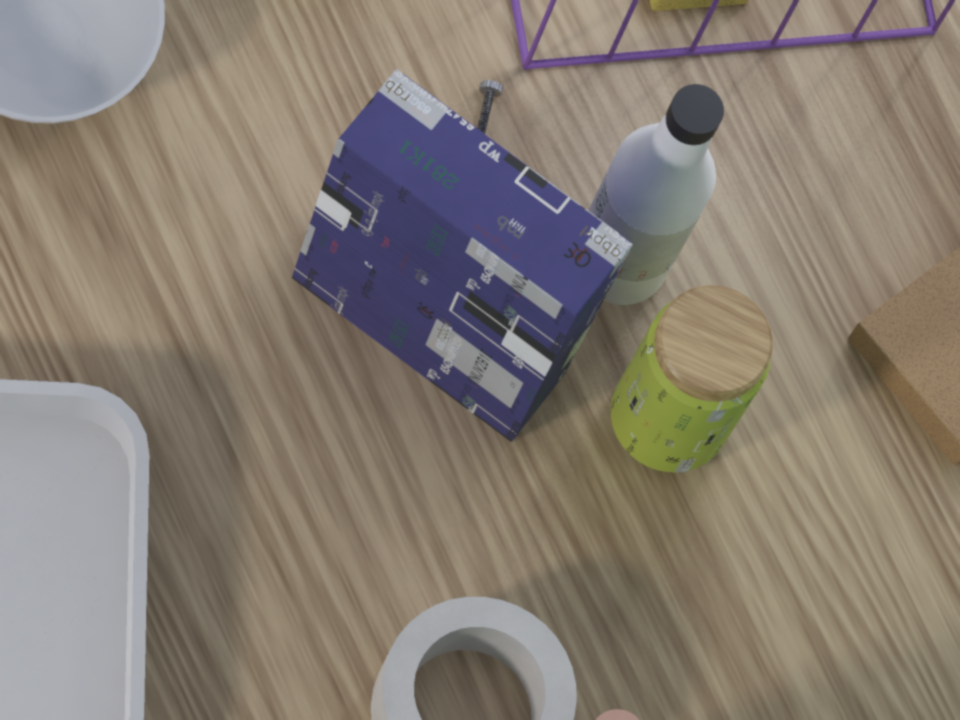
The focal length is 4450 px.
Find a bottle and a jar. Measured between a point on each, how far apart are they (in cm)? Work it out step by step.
Bottle: at (659, 190), depth: about 253.0 cm
Jar: at (692, 378), depth: about 251.8 cm
Offset across the image: about 10.8 cm
Depth offset = 253.0 - 251.8 = 1.2 cm
Straight-line distance = sqrt(offset across the image^2 + depth offset^2) = sqrt(10.8^2 + 1.2^2) = 10.9 cm
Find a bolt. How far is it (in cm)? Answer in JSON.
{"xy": [489, 95], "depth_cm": 269.9}
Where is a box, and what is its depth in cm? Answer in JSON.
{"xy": [456, 255], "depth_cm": 247.1}
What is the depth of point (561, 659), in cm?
254.4
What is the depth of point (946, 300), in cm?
268.0
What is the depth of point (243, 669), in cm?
256.2
